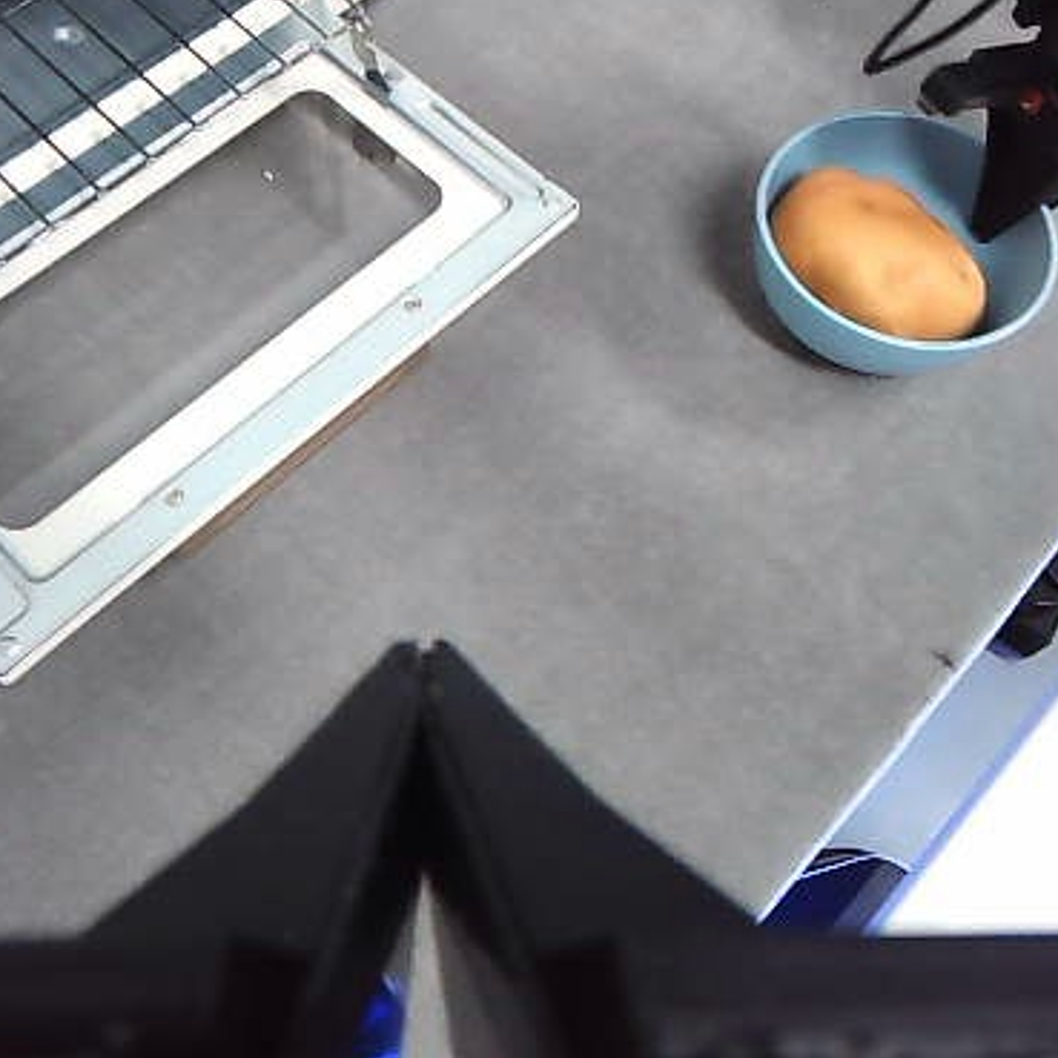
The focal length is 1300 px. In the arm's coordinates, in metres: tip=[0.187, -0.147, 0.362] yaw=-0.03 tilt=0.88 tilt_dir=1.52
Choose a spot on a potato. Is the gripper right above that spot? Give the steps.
Potato: at (875, 253)
Going straight down, the gripper lands at: (407, 1056)
Offset right in the image ≈ 0.187 m
Offset up in the image ≈ 0.283 m
Image right, in the arm's axes = (cos(yaw), sin(yaw)) = (cos(-0.03), sin(-0.03)) = (1.000, -0.030)
Image up, in the arm's axes = (-sin(yaw), cos(yaw)) = (0.030, 1.000)
Move = offset right · image right + offset up · image up = 0.187 · (1.000, -0.030) + 0.283 · (0.030, 1.000) = (0.195, 0.277) m
Target = tip + move = (0.187, -0.147) + (0.195, 0.277) = (0.382, 0.130) m
Distance to move = √(0.195² + 0.277²) = 0.339 m
Lined up (within 0.02 m)? 0.339 ≥ 0.02, so no
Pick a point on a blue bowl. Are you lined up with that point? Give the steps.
Blue bowl: at (801, 296)
Going straight down, the gripper lands at: (407, 1056)
Offset right in the image ≈ 0.156 m
Offset up in the image ≈ 0.267 m
Image right, in the arm's axes = (cos(yaw), sin(yaw)) = (cos(-0.03), sin(-0.03)) = (1.000, -0.030)
Image up, in the arm's axes = (-sin(yaw), cos(yaw)) = (0.030, 1.000)
Move = offset right · image right + offset up · image up = 0.156 · (1.000, -0.030) + 0.267 · (0.030, 1.000) = (0.164, 0.262) m
Target = tip + move = (0.187, -0.147) + (0.164, 0.262) = (0.351, 0.115) m
Distance to move = √(0.164² + 0.262²) = 0.309 m
Lined up (within 0.02 m)? 0.309 ≥ 0.02, so no
